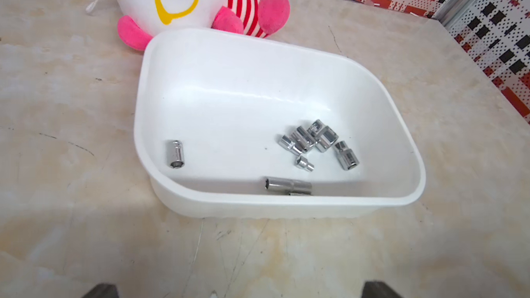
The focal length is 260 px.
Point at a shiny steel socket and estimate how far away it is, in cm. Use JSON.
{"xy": [347, 159], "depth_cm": 28.5}
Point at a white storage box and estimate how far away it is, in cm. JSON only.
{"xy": [228, 89], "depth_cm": 29.6}
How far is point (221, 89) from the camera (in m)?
0.29
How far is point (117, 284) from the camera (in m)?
0.18
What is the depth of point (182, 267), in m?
0.20
